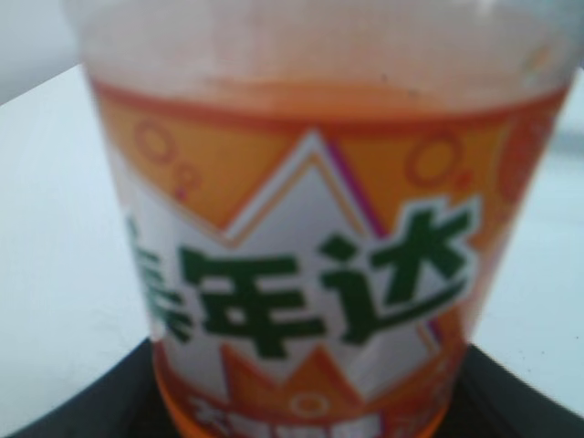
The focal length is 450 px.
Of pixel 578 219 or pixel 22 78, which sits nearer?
pixel 578 219

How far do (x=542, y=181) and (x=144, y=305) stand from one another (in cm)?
27.5

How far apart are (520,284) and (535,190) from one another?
3.88 inches

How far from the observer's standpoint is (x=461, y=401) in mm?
81

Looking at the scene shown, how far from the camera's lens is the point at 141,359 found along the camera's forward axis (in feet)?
0.292

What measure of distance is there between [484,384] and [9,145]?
36.0 centimetres

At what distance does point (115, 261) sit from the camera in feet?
0.796

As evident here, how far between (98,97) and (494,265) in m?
0.331

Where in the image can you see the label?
(310, 273)

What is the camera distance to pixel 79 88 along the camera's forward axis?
0.421 m

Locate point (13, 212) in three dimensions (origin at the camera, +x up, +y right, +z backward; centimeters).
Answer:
(-0.5, -16.8, -27.3)

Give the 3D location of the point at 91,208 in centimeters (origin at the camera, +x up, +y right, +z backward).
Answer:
(-0.3, -12.3, -27.8)

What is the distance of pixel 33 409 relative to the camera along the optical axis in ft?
0.579

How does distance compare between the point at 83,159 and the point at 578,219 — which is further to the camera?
the point at 83,159

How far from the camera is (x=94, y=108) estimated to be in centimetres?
38.9

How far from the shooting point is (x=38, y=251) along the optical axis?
247mm

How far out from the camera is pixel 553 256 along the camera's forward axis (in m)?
0.256

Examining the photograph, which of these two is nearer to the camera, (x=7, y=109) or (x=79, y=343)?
(x=79, y=343)
